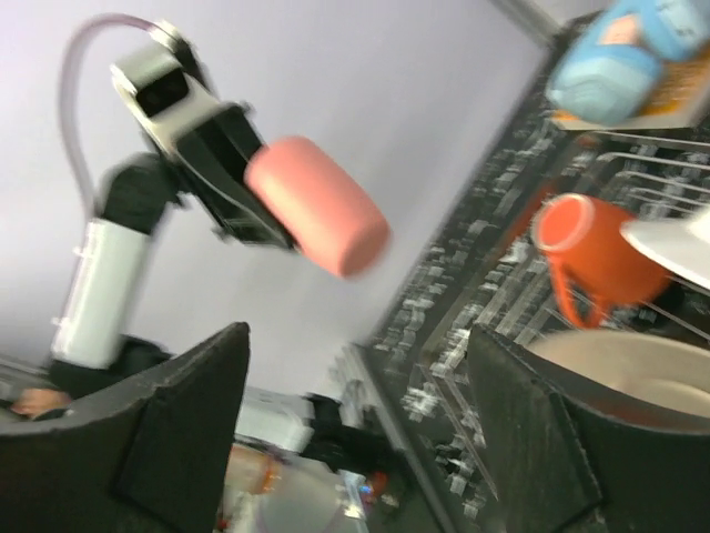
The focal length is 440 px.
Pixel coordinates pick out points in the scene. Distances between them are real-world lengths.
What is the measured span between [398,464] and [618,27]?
610 mm

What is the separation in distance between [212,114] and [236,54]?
0.465 metres

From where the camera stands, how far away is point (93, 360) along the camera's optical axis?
1.558 ft

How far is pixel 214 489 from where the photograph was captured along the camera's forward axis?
108 mm

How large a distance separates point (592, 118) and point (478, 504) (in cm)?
46.8

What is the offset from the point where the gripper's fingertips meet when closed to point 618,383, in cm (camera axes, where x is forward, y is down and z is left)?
(12.9, 5.3, -16.9)

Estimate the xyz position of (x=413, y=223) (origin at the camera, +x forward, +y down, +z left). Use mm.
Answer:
(896, -98, -111)

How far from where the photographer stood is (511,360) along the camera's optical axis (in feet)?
0.340

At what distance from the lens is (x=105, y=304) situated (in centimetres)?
45.8

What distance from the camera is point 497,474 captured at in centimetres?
11.2

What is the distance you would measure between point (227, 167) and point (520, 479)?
32.3 cm

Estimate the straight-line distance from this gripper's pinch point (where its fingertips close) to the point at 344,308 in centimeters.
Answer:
78.2

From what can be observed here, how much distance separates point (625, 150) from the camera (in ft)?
1.747

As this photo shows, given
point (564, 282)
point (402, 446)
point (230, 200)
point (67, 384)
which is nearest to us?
point (230, 200)

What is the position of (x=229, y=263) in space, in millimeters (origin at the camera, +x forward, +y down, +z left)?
(840, -15, 252)

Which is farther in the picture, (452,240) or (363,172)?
(363,172)

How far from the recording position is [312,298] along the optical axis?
2.967ft

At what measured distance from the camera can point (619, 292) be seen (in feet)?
1.285

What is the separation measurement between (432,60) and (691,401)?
0.714 meters

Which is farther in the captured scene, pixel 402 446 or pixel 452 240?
pixel 452 240

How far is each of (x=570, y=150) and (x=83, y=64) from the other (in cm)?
75.7

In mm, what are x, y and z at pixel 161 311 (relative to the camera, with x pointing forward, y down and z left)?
(837, 78, 383)

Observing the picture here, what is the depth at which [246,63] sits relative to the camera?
0.731 meters

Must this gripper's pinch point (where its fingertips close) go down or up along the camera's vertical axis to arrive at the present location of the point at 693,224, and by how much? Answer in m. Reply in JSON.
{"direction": "up", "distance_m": 0.045}

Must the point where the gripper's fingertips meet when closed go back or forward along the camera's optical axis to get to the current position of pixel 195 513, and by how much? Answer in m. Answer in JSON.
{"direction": "back", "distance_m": 0.053}

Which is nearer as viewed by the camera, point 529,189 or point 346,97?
point 529,189

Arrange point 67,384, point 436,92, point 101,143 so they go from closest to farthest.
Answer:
1. point 67,384
2. point 101,143
3. point 436,92
